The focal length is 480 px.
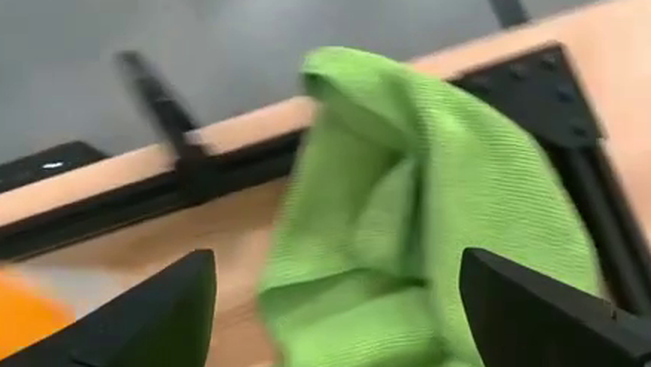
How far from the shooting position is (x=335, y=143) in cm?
26.1

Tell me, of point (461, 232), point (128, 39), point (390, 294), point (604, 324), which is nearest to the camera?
point (604, 324)

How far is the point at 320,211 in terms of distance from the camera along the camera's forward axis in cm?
26.8

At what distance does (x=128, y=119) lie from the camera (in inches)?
46.30

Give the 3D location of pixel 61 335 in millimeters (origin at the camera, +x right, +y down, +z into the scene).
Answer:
(-37, 21, 64)

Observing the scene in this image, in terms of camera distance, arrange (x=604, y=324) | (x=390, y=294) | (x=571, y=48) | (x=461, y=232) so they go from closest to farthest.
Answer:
1. (x=604, y=324)
2. (x=461, y=232)
3. (x=390, y=294)
4. (x=571, y=48)

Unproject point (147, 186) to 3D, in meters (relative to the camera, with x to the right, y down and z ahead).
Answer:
(-0.100, 0.002, 0.266)

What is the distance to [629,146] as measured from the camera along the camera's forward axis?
28.0 cm

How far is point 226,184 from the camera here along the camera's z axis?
0.909 feet

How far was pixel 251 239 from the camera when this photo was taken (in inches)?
11.04

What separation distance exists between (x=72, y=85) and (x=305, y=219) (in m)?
1.148

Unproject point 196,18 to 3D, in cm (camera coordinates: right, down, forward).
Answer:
(-33.0, -42.2, 121.5)

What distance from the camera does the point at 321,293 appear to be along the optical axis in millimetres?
264

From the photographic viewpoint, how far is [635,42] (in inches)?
11.56

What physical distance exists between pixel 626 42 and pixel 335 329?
0.239 m

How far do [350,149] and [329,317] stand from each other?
3.51 inches

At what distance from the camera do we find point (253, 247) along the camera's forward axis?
280 millimetres

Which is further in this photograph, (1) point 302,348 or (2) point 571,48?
(2) point 571,48

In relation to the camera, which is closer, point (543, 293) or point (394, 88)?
point (543, 293)

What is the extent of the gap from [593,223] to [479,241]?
3.42 inches

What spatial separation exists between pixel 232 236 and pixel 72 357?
223mm

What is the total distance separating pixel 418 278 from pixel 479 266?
0.156m

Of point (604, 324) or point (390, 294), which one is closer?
point (604, 324)
